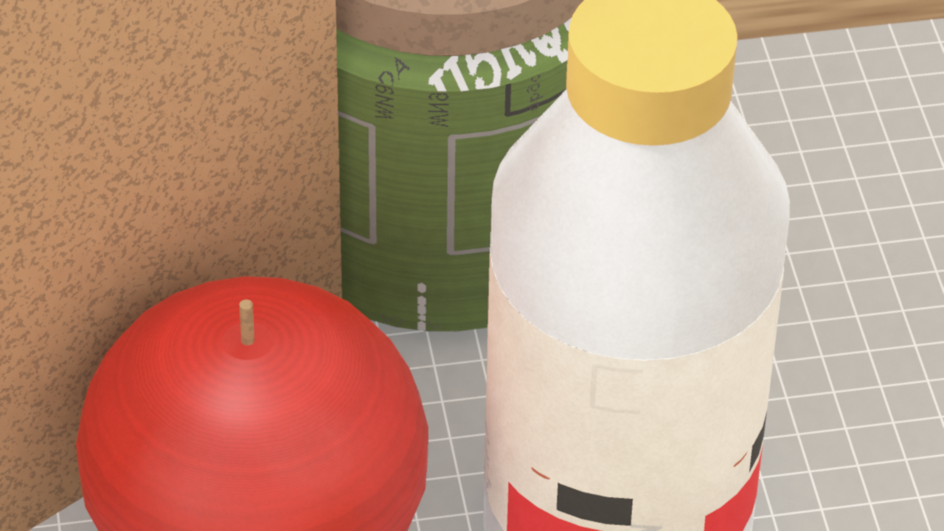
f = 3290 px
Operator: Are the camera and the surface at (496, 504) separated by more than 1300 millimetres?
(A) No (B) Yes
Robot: (A) No
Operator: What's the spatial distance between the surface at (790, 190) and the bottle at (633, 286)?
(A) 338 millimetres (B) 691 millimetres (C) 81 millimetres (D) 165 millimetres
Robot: (D) 165 millimetres
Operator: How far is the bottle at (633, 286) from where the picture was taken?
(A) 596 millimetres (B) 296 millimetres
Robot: (A) 596 millimetres
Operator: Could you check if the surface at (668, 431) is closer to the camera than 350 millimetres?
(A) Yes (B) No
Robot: (B) No
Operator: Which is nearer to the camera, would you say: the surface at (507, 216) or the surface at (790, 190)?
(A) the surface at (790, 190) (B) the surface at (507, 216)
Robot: (B) the surface at (507, 216)
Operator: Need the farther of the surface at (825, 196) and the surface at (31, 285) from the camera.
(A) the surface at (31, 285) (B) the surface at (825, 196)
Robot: (B) the surface at (825, 196)
